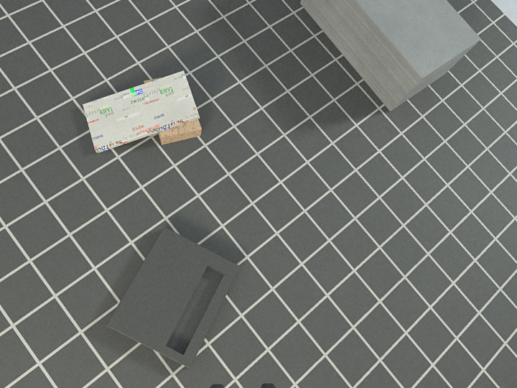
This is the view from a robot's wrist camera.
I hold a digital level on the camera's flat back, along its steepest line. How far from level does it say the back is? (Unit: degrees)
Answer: 21
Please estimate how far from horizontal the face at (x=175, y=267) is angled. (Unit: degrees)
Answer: 0
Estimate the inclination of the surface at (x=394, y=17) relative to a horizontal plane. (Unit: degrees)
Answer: 0
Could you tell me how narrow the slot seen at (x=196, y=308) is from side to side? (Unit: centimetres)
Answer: 1.6
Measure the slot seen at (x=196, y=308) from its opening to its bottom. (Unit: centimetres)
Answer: 0.7
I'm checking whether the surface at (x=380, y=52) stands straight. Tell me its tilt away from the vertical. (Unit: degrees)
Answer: 0
